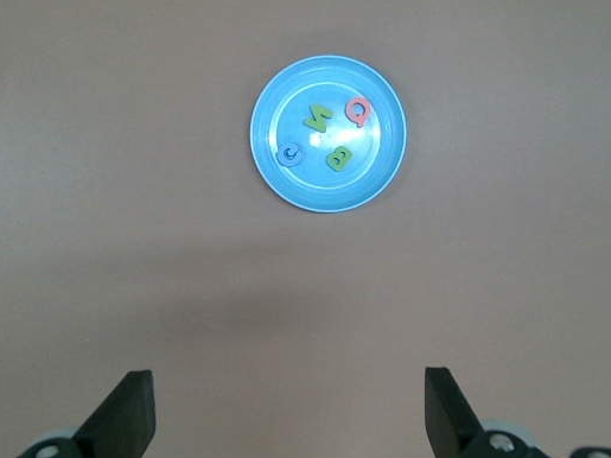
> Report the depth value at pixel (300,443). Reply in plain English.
The camera is separated from pixel (300,443) by 64.9 centimeters.
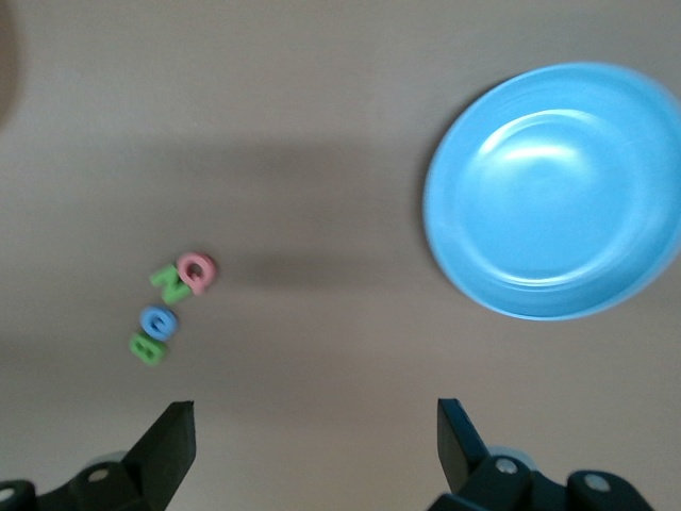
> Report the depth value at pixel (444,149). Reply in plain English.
The camera is separated from pixel (444,149) by 31.6 centimeters.
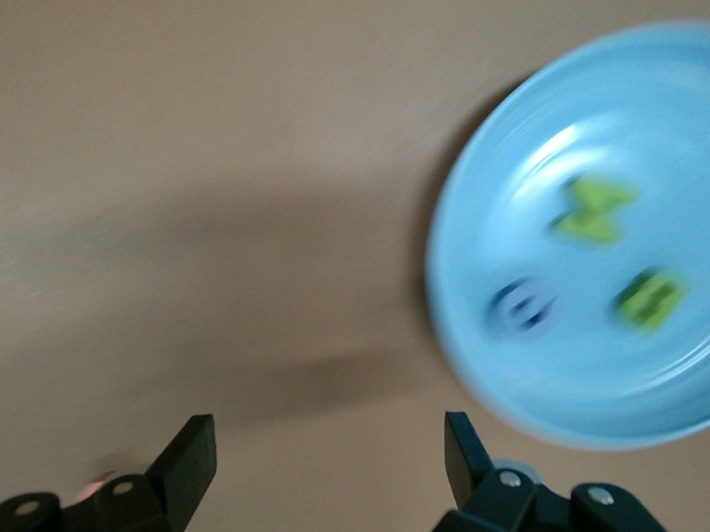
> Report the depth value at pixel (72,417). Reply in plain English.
The camera is separated from pixel (72,417) by 23.8 centimeters.
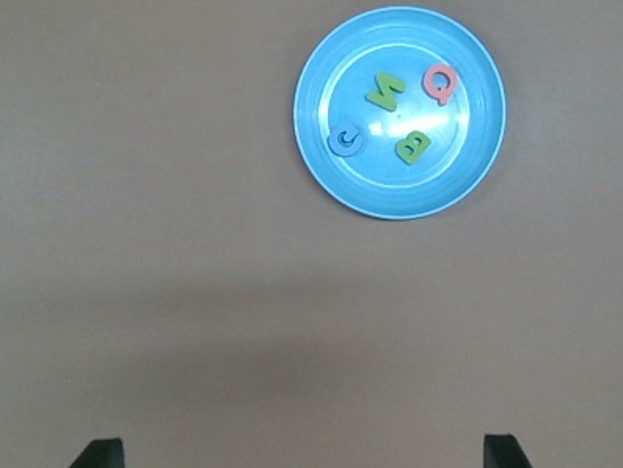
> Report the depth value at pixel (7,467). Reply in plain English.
The camera is separated from pixel (7,467) by 66.1 centimeters.
